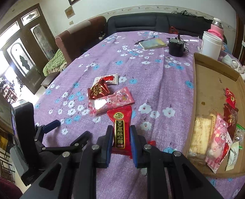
What's the length of the vector from the worktop located at (x=154, y=84) to the surface at (x=39, y=110)?
15.5 inches.
Which is nearest the camera out of the surface at (x=39, y=110) and the worktop located at (x=154, y=84)?
The worktop located at (x=154, y=84).
Compare the surface at (x=179, y=148) with the surface at (x=73, y=108): which one is closer to the camera?
The surface at (x=179, y=148).
How far away from the viewer does the surface at (x=70, y=78) sit?
13.1 inches.
